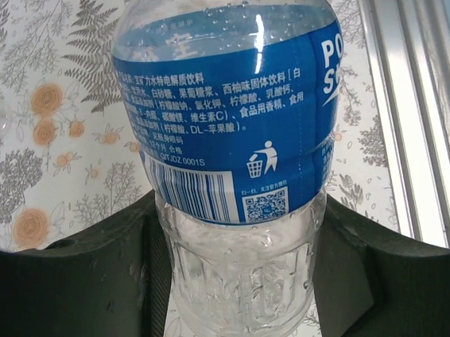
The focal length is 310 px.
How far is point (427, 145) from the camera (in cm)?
30.9
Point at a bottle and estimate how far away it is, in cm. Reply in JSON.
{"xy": [227, 50], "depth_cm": 6.5}
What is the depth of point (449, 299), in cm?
4.6
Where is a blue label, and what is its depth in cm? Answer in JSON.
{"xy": [233, 128], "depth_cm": 7.1}
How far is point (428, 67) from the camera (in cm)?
32.6
